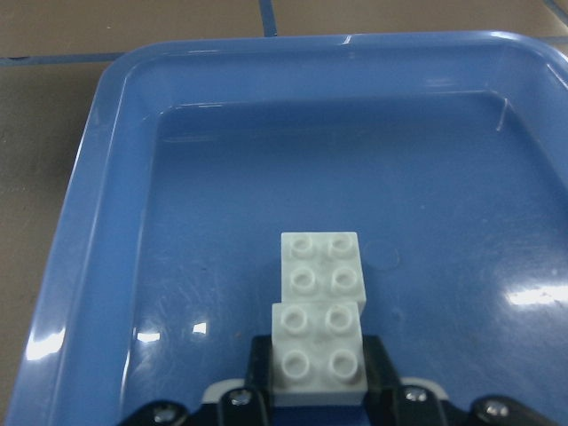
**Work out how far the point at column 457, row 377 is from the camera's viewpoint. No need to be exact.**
157 millimeters

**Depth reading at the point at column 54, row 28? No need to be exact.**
304 millimeters

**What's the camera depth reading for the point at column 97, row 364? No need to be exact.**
149 millimeters

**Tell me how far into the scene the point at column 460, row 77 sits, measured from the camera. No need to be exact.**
258 millimeters

